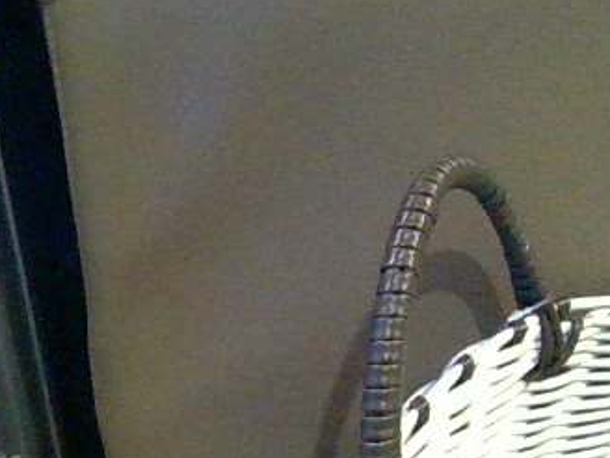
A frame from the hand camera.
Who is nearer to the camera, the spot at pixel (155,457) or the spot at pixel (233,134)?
The spot at pixel (233,134)
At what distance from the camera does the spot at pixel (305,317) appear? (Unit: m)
0.332 metres
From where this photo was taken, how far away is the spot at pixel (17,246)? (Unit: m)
0.311 metres
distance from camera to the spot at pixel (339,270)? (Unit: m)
0.323 metres
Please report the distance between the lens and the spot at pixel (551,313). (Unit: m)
0.294 metres
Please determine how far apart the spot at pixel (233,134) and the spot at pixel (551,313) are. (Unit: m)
0.143 metres
